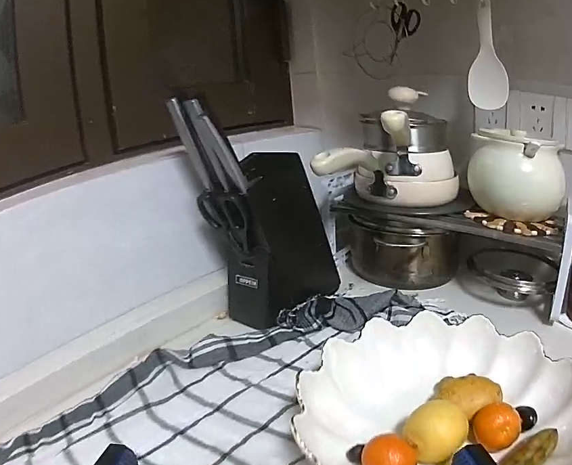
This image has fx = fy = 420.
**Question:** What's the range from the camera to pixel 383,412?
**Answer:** 38.2 cm

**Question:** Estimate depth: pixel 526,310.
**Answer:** 56.9 cm

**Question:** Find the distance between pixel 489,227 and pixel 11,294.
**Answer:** 63.1 cm

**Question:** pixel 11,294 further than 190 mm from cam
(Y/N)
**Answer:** Y

